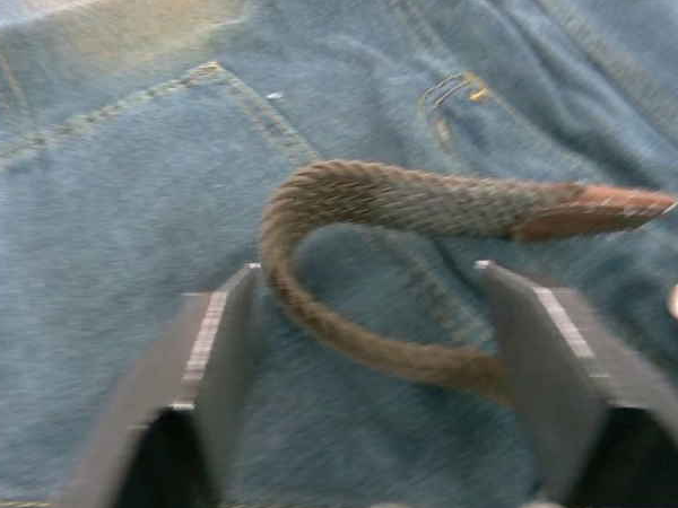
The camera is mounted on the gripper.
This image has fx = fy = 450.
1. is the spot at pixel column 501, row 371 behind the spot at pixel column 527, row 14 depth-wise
no
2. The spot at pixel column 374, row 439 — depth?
108 millimeters
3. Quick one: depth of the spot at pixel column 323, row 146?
155 millimeters
